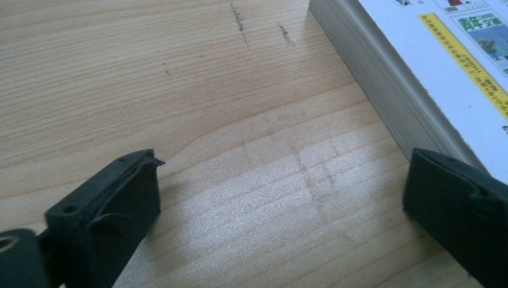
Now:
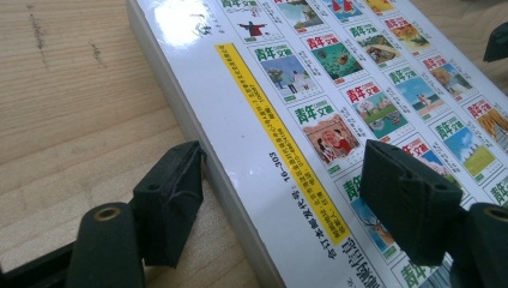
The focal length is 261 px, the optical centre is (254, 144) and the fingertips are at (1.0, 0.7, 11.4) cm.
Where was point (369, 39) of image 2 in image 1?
out of view
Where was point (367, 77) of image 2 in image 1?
out of view
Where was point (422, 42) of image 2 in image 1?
out of view
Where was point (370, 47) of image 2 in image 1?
out of view
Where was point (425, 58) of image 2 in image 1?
out of view
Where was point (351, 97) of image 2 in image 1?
out of view
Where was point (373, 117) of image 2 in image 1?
out of view
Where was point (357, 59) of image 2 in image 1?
out of view
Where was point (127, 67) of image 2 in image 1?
[312, 45]
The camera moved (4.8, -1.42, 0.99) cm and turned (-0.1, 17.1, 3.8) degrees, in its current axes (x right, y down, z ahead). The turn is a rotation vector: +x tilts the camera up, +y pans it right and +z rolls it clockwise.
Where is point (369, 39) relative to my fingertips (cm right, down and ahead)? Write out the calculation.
Same point in image 1: out of view, so can't triangulate
Depth by eye ≈ 15.5 cm
Right of the camera = (x − centre x) × depth / focal length = (369 − 254) × 15.5 / 261 = 6.8 cm
Down from the camera = (y − centre y) × depth / focal length = (39 − 144) × 15.5 / 261 = -6.2 cm
From the fingertips = (right, down, depth) − fingertips = (6.8, -6.2, 15.5) − (1.0, 0.7, 11.4) = (5.8, -6.9, 4.1) cm
Is that point where the fingertips would close? no
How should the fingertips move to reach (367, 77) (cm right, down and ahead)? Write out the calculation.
Same point in image 1: out of view, so can't triangulate
Depth by eye ≈ 13.8 cm
Right of the camera = (x − centre x) × depth / focal length = (367 − 254) × 13.8 / 261 = 6.0 cm
Down from the camera = (y − centre y) × depth / focal length = (77 − 144) × 13.8 / 261 = -3.5 cm
From the fingertips = (right, down, depth) − fingertips = (6.0, -3.5, 13.8) − (1.0, 0.7, 11.4) = (5.0, -4.2, 2.4) cm
Is that point where the fingertips would close? no
